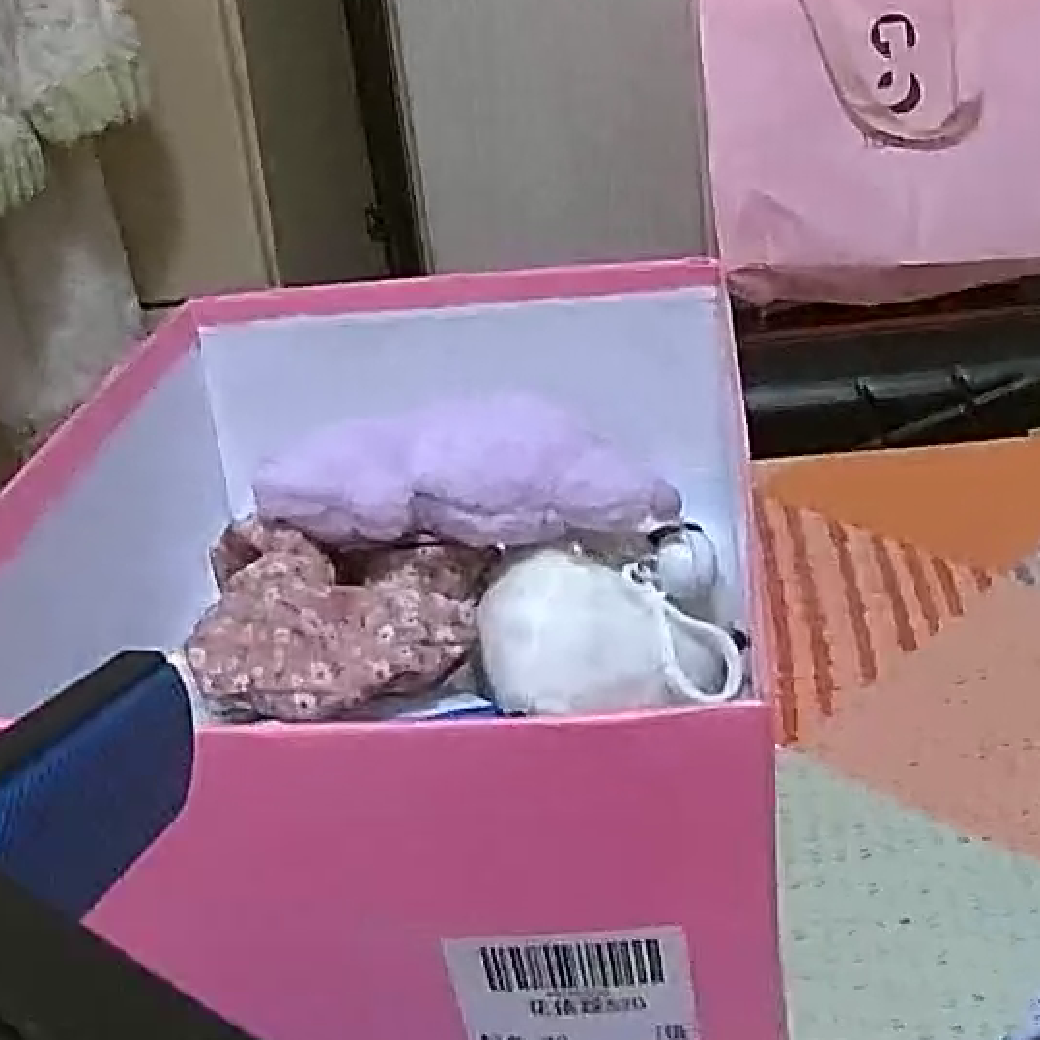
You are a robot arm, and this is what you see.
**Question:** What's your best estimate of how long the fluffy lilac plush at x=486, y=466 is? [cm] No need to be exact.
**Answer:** roughly 11 centimetres

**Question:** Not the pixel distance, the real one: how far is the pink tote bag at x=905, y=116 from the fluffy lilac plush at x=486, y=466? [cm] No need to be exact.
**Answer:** roughly 77 centimetres

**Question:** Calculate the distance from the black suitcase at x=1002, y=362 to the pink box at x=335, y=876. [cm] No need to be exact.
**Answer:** roughly 86 centimetres

